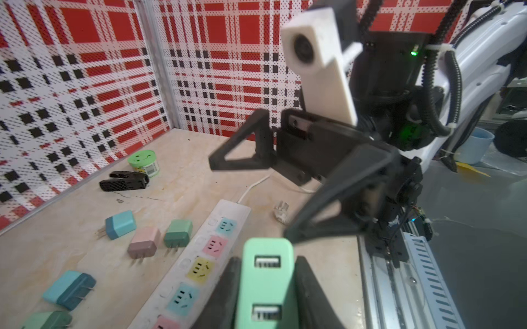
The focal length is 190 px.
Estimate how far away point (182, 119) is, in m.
0.84
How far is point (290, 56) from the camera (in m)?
0.14
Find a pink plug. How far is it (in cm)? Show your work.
Position in the image: (145, 242)
Opposite edges: (132, 237), (156, 248)
Size in pixels = sqrt((156 - 132)**2 + (248 - 237)**2) = 26 px
Actual size ~ 4.8 cm
Depth = focal length * actual size / size in pixels = 190 * 4.8 / 26 = 35.1 cm
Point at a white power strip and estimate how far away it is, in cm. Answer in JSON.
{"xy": [182, 294], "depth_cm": 27.3}
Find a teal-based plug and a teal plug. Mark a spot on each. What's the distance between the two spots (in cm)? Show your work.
Teal-based plug: pixel (74, 284), depth ~ 28.4 cm
Teal plug: pixel (268, 307), depth ~ 7.0 cm
Gap across the image ~ 32.4 cm
Depth gap = 28.4 - 7.0 = 21.4 cm
Total distance = sqrt(gap across the image**2 + depth gap**2) = sqrt(32.4**2 + 21.4**2) = 38.8 cm
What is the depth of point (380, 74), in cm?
17.7
